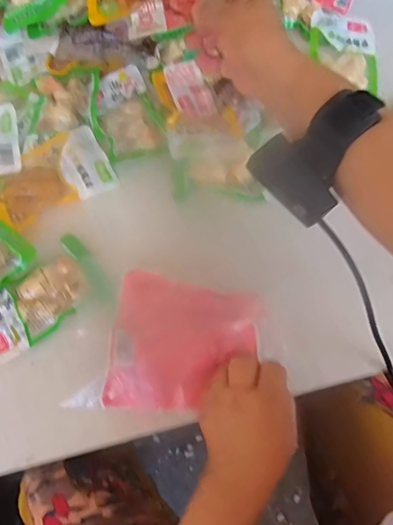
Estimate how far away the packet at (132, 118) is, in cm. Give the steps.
Edges: (105, 74), (145, 154)
Physical span ≈ 9.8 cm
Apparent span = √((145 - 105)² + (154 - 74)²) = 89 px
Focal length ≈ 450 px
Depth = focal length · physical span / apparent span = 450 · 9.8 / 89 = 49.6 cm
